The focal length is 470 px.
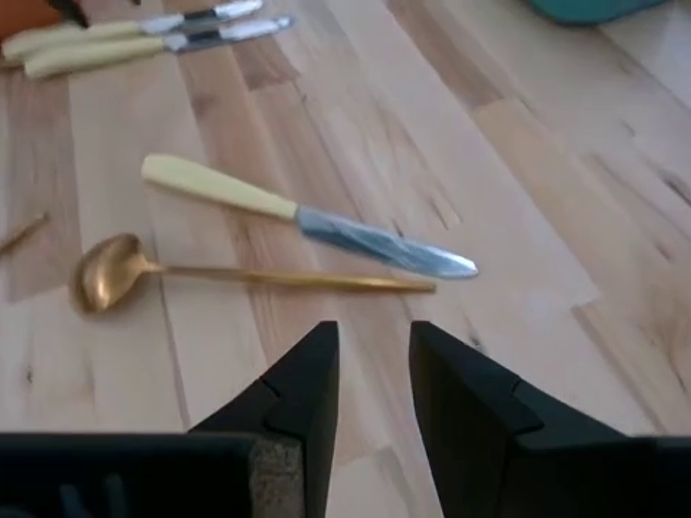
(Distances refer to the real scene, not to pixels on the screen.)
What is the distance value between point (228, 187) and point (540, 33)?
0.866 ft

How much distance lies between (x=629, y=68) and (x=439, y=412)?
0.348 meters

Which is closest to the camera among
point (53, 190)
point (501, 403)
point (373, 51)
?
point (501, 403)

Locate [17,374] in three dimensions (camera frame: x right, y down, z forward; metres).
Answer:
(-0.174, 0.062, 0.242)

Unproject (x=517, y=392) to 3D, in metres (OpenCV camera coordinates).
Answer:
(0.026, 0.020, 0.071)

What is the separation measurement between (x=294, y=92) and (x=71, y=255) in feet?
0.612

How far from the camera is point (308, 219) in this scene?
280mm

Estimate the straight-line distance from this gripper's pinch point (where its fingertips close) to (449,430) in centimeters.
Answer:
3.3

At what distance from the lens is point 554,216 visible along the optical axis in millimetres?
272

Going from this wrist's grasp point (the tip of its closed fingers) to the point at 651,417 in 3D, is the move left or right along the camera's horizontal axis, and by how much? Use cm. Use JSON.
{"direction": "right", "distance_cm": 13.1}

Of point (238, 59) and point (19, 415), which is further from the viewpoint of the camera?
point (238, 59)

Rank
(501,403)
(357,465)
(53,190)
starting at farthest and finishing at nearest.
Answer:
1. (53,190)
2. (357,465)
3. (501,403)

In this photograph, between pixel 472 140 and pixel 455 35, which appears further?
pixel 455 35

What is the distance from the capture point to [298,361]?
82mm

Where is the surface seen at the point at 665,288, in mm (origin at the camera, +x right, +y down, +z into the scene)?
(167, 15, 246)

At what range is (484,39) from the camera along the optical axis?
0.356m

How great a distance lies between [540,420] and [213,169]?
282mm

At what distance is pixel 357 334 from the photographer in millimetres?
243

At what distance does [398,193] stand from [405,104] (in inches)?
3.11

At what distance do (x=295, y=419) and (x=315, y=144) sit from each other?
0.269 m

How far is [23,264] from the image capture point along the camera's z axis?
0.277m

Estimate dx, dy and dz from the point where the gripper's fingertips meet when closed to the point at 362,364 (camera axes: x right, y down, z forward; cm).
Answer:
(0.0, 3.5, 12.5)

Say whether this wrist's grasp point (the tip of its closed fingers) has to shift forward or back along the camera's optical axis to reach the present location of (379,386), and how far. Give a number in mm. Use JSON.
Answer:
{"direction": "forward", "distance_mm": 119}

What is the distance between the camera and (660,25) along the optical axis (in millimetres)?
352

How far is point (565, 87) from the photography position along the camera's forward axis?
32.6cm

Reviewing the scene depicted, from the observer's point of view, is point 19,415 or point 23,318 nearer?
point 19,415

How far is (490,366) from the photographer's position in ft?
0.267
